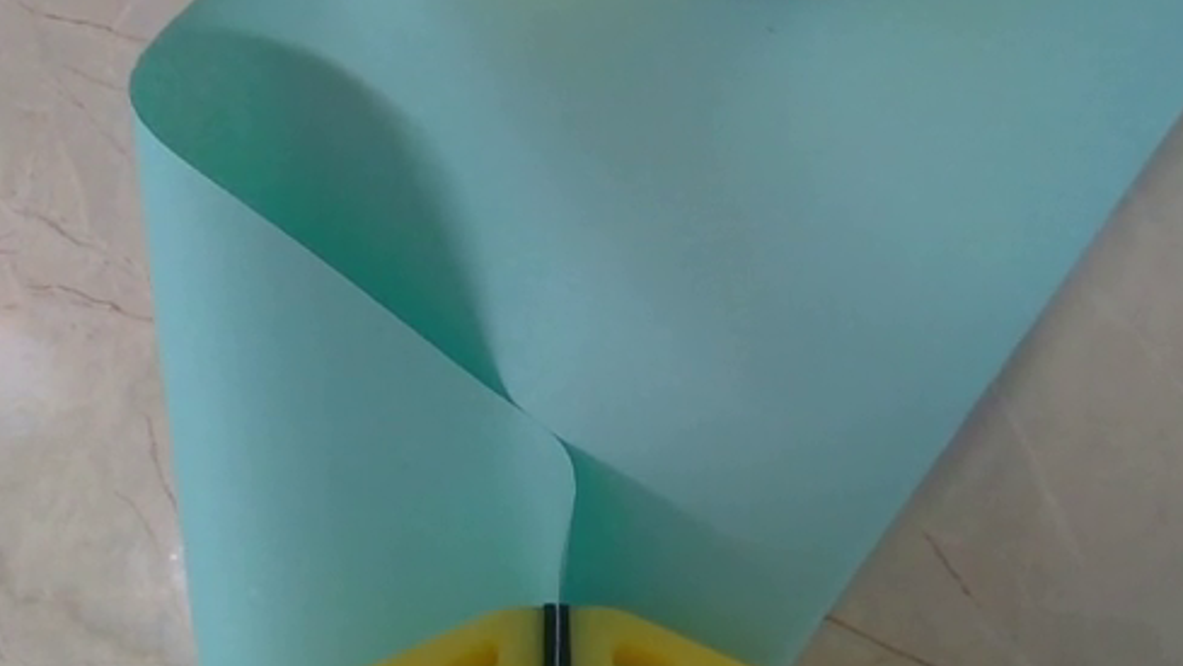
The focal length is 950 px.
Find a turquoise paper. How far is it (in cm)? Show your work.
Position in the image: (596, 270)
Opposite edges: (156, 285), (1141, 166)
Size in pixels = sqrt((1141 - 156)^2 + (285 - 166)^2) = 992 px
Real size ≈ 10.5 cm
Distance from the camera = focal length * real size / size in pixels = 950 * 10.5 / 992 = 10.1 cm
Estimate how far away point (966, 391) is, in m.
0.088
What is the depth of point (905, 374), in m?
0.089
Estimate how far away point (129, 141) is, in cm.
11.8
